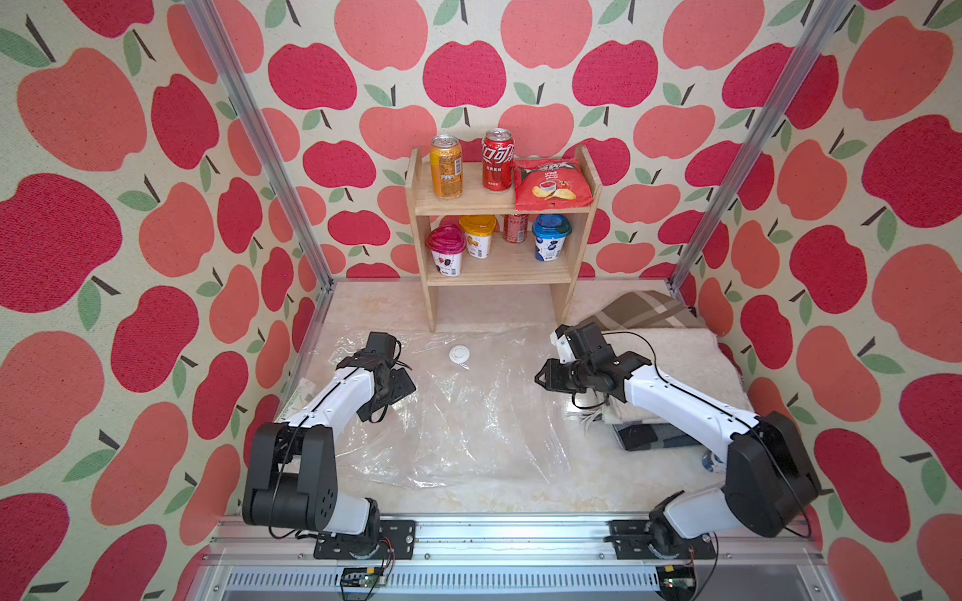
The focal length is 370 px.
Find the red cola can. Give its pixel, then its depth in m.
(497, 147), 0.731 m
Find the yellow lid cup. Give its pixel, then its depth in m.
(478, 230), 0.924 m
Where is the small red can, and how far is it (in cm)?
(515, 227), 98.0 cm
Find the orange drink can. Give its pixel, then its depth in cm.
(446, 151), 71.4 cm
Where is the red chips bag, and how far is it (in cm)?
(539, 185), 76.2 cm
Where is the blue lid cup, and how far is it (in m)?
(550, 232), 0.914 m
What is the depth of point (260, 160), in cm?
91.3
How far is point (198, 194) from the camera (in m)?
0.707
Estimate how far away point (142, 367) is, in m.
0.593
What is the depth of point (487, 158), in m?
0.752
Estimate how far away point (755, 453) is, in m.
0.431
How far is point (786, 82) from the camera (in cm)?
78.9
